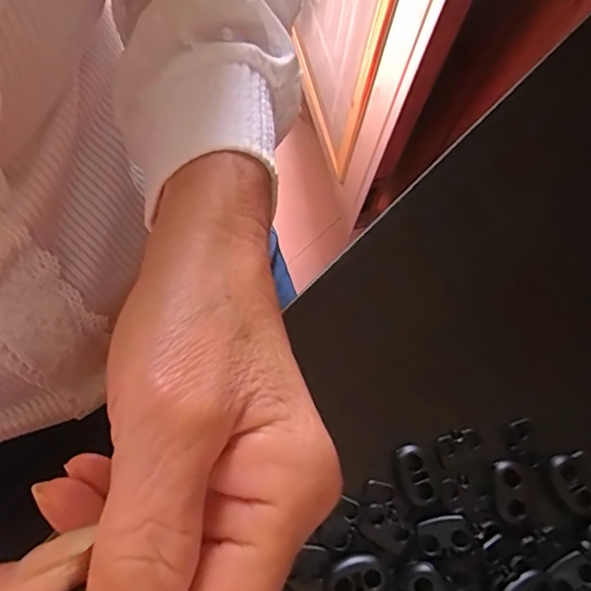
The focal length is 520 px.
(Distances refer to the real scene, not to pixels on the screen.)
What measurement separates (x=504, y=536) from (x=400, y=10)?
47.0 centimetres

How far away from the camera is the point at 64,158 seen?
24.6cm

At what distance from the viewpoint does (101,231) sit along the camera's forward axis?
280 mm

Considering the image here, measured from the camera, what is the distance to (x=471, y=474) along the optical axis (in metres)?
0.19

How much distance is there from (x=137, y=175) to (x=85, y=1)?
8.4 centimetres

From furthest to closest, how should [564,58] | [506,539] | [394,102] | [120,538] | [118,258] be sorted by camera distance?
[394,102], [564,58], [118,258], [506,539], [120,538]

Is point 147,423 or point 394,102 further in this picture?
point 394,102

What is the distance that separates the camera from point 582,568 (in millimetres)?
180

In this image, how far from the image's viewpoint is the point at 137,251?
0.29 m

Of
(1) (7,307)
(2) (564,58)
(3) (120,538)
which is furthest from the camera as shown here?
(2) (564,58)

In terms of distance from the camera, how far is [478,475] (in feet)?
0.64

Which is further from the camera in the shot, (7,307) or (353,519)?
(7,307)

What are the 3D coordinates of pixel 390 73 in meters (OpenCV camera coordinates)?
(0.101, -0.236, 0.556)

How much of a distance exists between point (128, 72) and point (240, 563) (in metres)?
0.18

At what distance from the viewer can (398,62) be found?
0.54 m

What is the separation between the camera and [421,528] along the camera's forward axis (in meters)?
0.18

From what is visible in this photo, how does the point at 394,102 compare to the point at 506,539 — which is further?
the point at 394,102

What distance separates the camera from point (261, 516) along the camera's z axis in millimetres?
121

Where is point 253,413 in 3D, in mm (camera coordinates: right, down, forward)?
(-10, 28, 126)

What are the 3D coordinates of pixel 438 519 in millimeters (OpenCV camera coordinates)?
(50, 79, 184)

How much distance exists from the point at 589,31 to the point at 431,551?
294 millimetres
